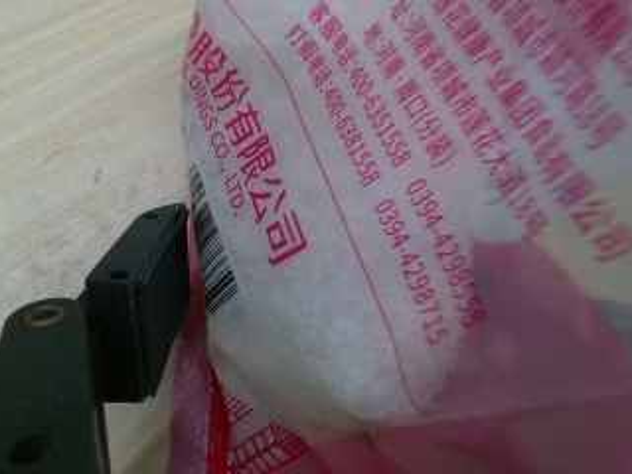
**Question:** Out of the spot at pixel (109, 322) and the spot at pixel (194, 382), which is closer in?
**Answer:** The spot at pixel (109, 322)

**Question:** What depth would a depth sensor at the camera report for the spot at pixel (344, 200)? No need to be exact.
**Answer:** ~0.06 m

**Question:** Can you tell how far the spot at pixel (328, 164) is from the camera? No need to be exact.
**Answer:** ~0.06 m

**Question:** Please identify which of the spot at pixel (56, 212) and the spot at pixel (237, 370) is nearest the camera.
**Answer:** The spot at pixel (237, 370)

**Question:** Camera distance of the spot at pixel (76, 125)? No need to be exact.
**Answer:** ~0.12 m

